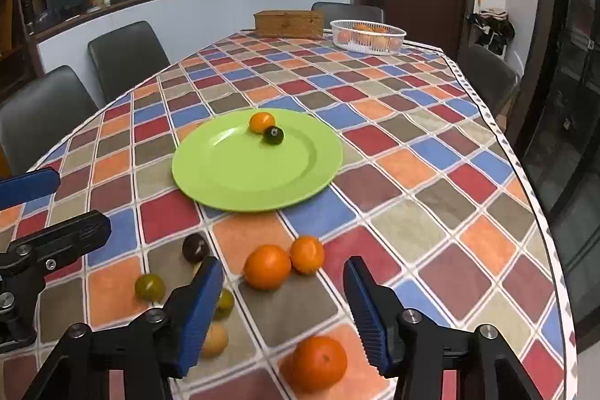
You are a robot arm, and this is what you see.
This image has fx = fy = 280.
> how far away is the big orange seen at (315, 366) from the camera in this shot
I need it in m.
0.15 m
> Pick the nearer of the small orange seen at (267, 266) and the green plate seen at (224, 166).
the small orange
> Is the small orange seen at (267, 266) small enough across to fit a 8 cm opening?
yep
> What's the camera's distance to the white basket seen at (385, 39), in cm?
75 cm
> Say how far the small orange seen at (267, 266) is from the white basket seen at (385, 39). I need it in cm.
82 cm
